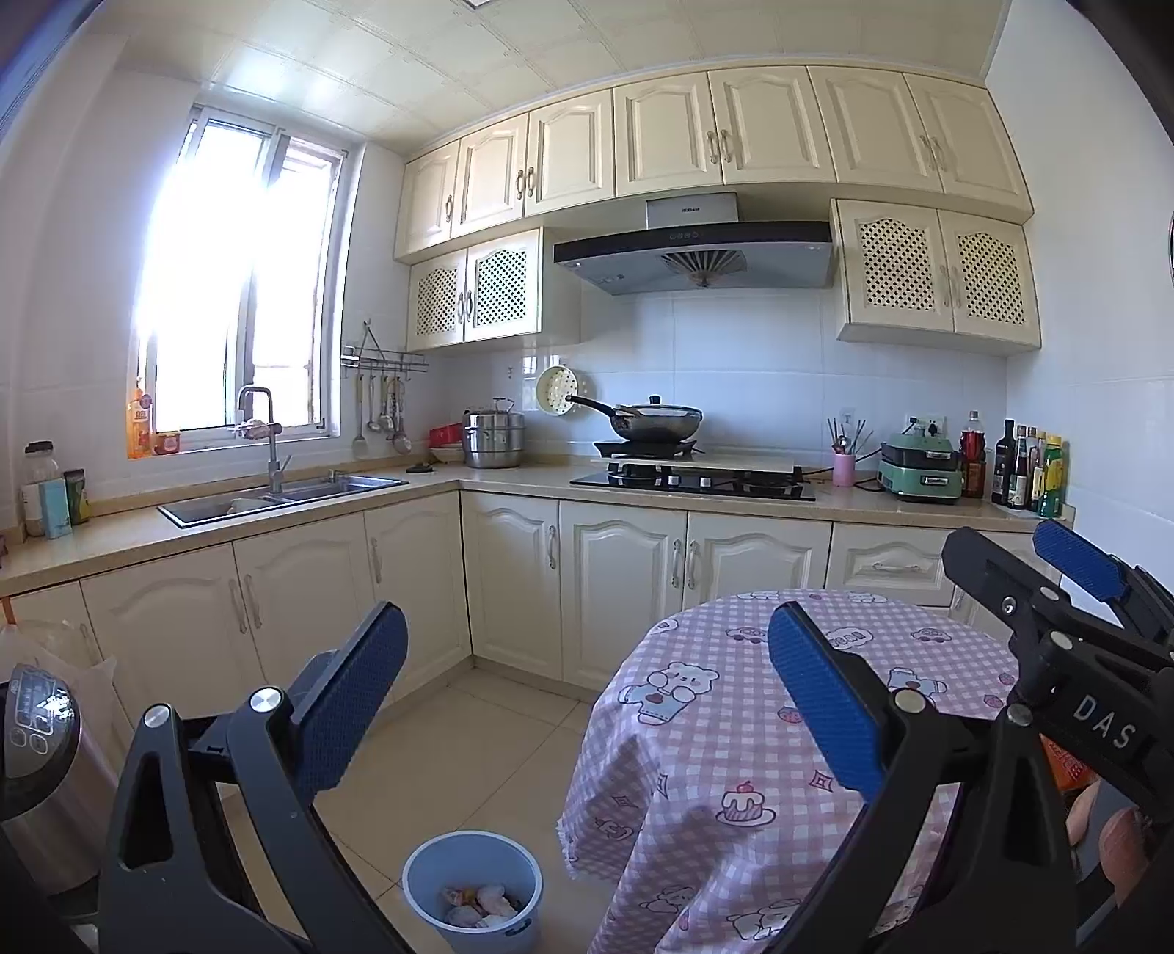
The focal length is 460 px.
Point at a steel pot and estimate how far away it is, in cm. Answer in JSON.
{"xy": [493, 438], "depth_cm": 187.6}
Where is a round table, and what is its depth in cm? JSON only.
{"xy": [706, 743], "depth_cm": 37.9}
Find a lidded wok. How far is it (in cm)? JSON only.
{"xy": [654, 423], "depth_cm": 148.1}
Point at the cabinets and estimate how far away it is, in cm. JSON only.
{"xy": [295, 588], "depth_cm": 98.0}
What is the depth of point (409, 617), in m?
1.374
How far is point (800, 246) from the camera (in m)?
1.096
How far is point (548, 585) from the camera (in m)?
1.481
